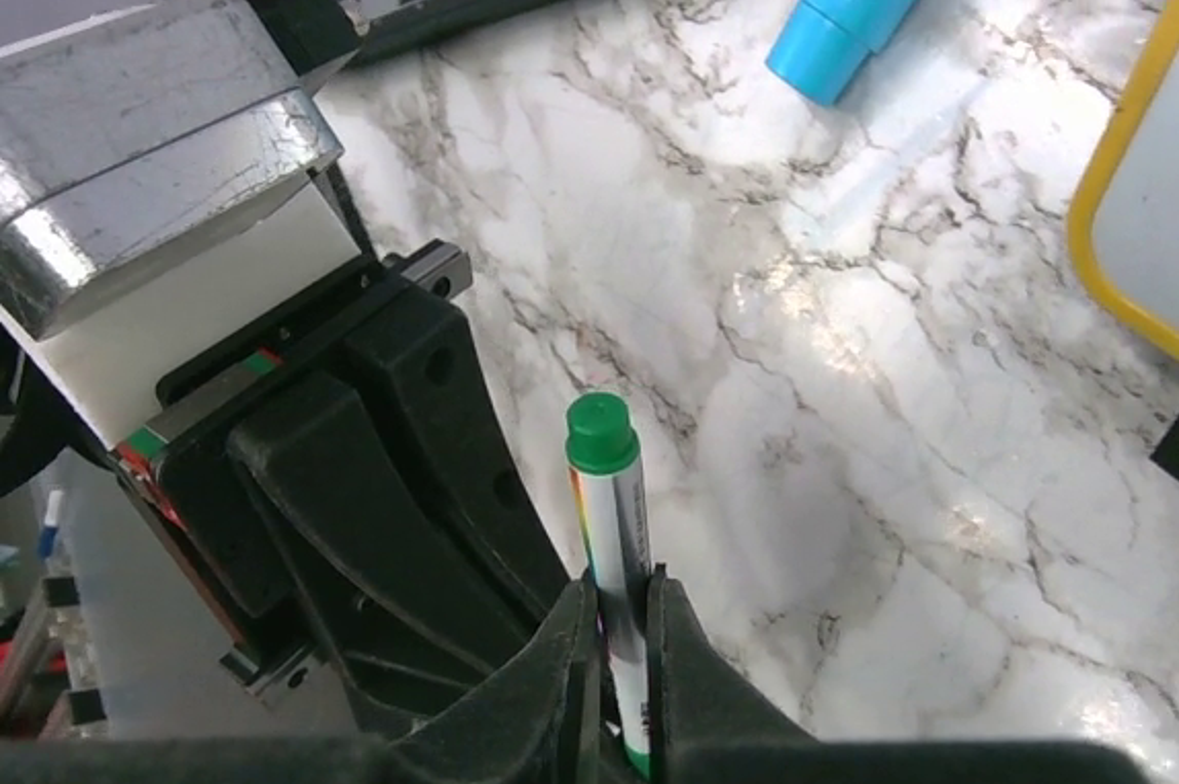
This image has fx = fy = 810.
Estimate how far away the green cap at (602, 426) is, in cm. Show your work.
Actual size ~ 1.2 cm
Edges: (602, 393), (602, 475)
Size in the image = 475 - 393 = 82 px
Depth = focal length * actual size / size in the image = 810 * 1.2 / 82 = 11.9 cm
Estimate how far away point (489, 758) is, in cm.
7.5
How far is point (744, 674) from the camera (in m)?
0.284
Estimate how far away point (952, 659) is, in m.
0.237
